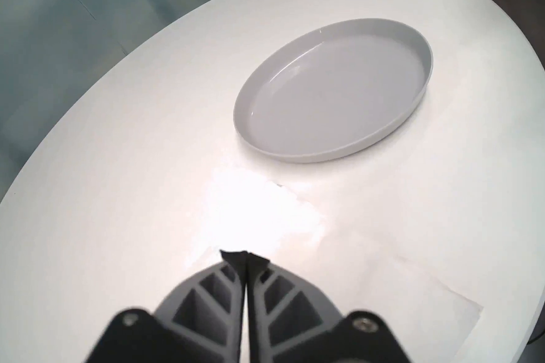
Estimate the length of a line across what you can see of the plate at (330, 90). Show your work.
Actual span ≈ 18.0 cm
Edge pixels: (245, 140), (426, 41)
Span in the image = √((426 − 245)² + (140 − 41)²) = 206 px
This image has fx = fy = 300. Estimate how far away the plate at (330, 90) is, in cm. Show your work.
Distance from the camera = focal length × actual span / span in the image = 300 × 18.0 / 206 = 26.2 cm
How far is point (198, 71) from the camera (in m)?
0.459
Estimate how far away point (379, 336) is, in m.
0.069
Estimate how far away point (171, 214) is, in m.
0.286
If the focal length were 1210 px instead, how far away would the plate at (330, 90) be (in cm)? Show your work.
Distance from the camera = focal length × actual span / span in the image = 1210 × 18.0 / 206 = 105.7 cm
